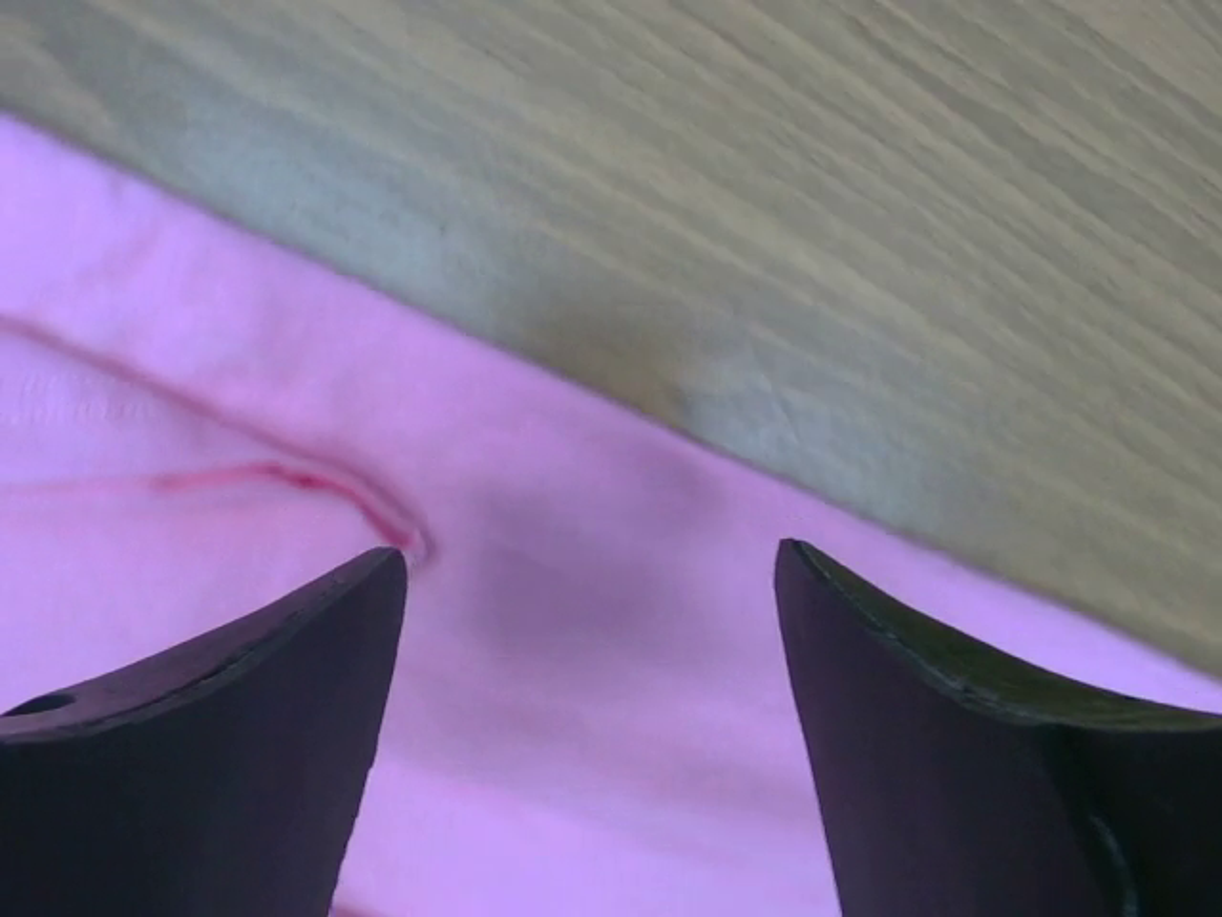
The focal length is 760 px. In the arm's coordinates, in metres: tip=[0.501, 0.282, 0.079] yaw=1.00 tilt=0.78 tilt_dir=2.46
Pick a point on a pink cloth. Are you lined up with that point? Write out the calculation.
Pink cloth: at (231, 419)
Where the gripper would land if lowered straight down: (578, 526)
Error right in the image ≈ -0.080 m
Error up in the image ≈ 0.028 m
Image right, in the arm's axes = (cos(yaw), sin(yaw)) = (cos(1.00), sin(1.00)) = (0.540, 0.841)
Image up, in the arm's axes = (-sin(yaw), cos(yaw)) = (-0.841, 0.540)
Move = error right × image right + error up × image up = -0.080 × (0.540, 0.841) + 0.028 × (-0.841, 0.540) = (-0.067, -0.052) m
Goal = tip + move = (0.501, 0.282) + (-0.067, -0.052) = (0.434, 0.230) m
Length of the move = √((-0.067)² + (-0.052)²) = 0.085 m
Lined up (within 0.02 m)? 0.085 ≥ 0.02, so no
